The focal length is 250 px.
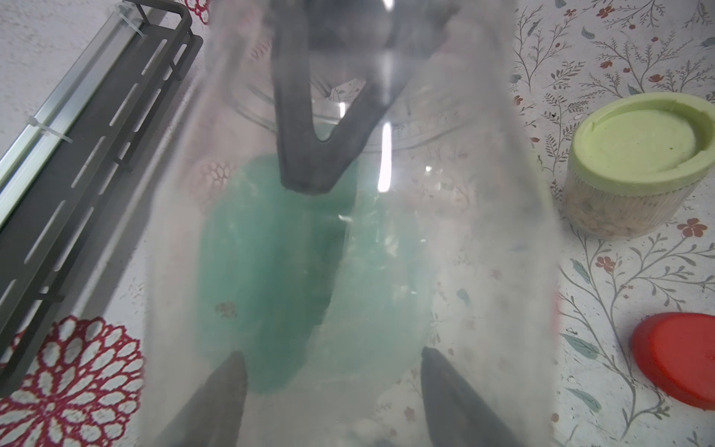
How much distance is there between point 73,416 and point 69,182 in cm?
28.8

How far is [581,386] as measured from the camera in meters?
0.253

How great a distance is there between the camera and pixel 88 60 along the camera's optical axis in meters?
0.350

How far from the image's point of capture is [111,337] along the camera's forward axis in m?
0.360

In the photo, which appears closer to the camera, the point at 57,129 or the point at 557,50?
the point at 57,129

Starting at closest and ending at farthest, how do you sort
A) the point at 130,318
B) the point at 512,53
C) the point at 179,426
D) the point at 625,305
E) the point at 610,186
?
the point at 179,426, the point at 610,186, the point at 625,305, the point at 130,318, the point at 512,53

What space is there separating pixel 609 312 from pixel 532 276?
68 mm

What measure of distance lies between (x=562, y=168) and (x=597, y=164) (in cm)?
15.2

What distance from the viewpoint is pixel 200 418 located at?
0.216 feet

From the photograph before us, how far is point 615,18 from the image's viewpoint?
361 mm

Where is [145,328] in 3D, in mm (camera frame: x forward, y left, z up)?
(390, 302, -157)

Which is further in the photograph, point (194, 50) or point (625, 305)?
point (194, 50)

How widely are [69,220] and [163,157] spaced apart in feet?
0.591

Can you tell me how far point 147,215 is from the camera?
0.403m

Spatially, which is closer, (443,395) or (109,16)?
(443,395)

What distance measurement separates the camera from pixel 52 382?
315mm

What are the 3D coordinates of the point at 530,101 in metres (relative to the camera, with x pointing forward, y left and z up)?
(0.388, -0.297, 0.175)

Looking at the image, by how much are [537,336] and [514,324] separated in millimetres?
25

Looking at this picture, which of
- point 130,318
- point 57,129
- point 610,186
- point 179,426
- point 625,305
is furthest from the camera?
point 130,318

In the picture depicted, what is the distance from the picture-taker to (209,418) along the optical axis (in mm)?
67

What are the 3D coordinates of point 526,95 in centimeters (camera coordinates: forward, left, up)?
(39.5, -29.5, 18.6)

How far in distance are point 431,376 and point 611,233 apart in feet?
1.005

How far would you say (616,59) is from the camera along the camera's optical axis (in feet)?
1.119
